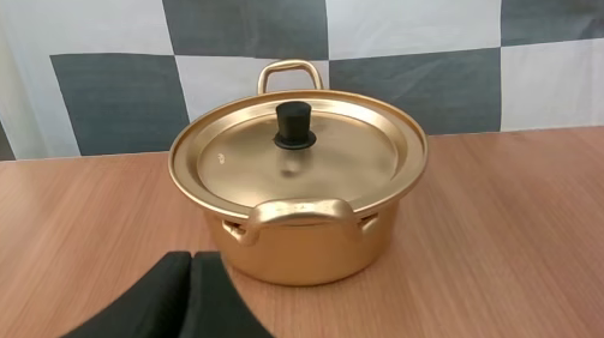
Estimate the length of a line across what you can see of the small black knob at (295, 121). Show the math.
Real size ≈ 3.2 cm
Edges: (295, 101), (295, 150)
Size in pixels = 150 - 101 = 49 px
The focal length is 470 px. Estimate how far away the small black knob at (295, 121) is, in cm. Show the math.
Depth = focal length × real size / size in pixels = 470 × 3.2 / 49 = 30.7 cm
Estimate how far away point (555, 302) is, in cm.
26.9
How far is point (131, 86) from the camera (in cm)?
50.8
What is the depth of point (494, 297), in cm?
27.6
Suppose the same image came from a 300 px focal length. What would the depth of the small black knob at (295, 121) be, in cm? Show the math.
Depth = focal length × real size / size in pixels = 300 × 3.2 / 49 = 19.6 cm
